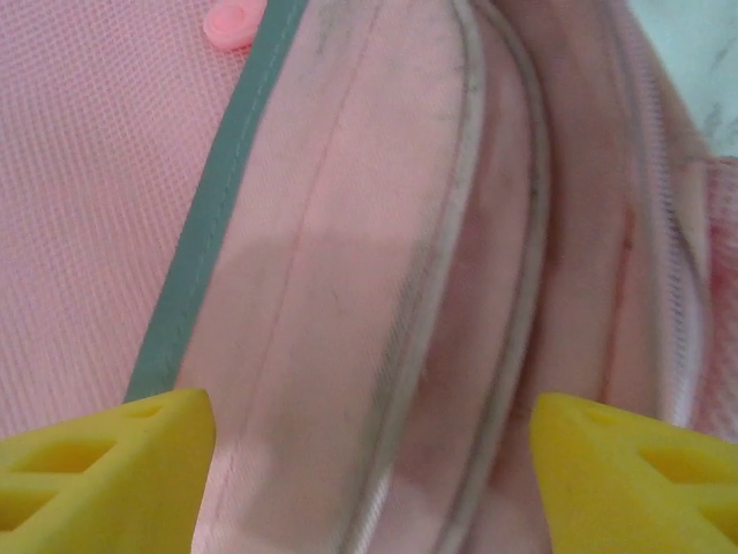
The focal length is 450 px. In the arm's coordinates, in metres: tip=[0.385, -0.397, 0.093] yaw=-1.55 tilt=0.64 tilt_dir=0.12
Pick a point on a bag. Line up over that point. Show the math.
Bag: at (346, 230)
Going straight down, the gripper lands at: (372, 414)
Error right in the image ≈ -0.006 m
Error up in the image ≈ 0.040 m
Image right, in the arm's axes = (cos(yaw), sin(yaw)) = (cos(-1.55), sin(-1.55)) = (0.021, -1.000)
Image up, in the arm's axes = (-sin(yaw), cos(yaw)) = (1.000, 0.021)
Move = error right × image right + error up × image up = -0.006 × (0.021, -1.000) + 0.040 × (1.000, 0.021) = (0.040, 0.007) m
Goal = tip + move = (0.385, -0.397) + (0.040, 0.007) = (0.425, -0.390) m
Distance to move = √(0.040² + 0.007²) = 0.041 m
Already lined up (within 0.02 m)? 0.041 ≥ 0.02, so no
